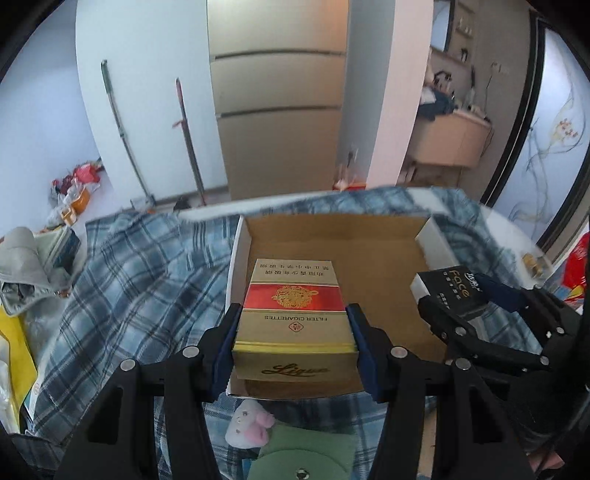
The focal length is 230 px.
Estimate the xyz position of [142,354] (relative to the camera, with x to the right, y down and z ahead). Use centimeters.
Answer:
(-14.2, 9.8, 15.9)

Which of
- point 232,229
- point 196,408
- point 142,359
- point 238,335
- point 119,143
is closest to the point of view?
point 196,408

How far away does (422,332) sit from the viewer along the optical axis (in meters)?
0.20

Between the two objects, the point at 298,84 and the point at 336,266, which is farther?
the point at 298,84

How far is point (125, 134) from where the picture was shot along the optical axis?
101.3 centimetres

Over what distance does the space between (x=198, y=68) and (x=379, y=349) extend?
1446 mm

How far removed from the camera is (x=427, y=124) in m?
1.00

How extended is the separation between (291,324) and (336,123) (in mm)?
980

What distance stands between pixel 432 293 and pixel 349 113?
4.684 feet

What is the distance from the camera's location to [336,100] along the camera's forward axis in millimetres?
793

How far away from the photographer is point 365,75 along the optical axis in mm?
934

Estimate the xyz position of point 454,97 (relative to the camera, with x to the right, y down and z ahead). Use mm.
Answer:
(1319, -1249, 1196)

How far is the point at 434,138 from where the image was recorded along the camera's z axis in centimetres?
106.8

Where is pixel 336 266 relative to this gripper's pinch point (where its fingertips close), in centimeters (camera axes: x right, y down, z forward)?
(4.8, -1.5, 12.6)

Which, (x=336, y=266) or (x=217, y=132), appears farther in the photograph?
(x=217, y=132)

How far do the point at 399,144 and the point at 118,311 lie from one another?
1.38 metres

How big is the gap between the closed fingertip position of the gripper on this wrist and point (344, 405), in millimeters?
116

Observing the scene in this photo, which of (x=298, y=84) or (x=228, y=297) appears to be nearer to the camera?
(x=228, y=297)

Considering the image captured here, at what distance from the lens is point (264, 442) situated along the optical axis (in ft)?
0.40

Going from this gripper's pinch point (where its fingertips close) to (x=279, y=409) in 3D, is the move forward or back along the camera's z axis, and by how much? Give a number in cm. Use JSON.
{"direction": "forward", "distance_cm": 2.7}

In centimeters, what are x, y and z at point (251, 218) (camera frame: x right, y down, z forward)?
(-4.9, -3.5, 25.2)

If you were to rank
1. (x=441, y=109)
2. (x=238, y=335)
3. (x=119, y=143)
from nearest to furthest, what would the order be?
(x=238, y=335)
(x=441, y=109)
(x=119, y=143)

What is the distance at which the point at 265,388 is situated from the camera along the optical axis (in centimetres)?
14.2

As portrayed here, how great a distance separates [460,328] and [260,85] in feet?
3.00

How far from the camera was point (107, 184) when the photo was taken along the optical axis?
177.8 cm

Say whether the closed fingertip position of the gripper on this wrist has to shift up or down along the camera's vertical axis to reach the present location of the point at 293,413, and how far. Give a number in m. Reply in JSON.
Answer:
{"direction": "down", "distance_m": 0.104}

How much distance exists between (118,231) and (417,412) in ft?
1.11
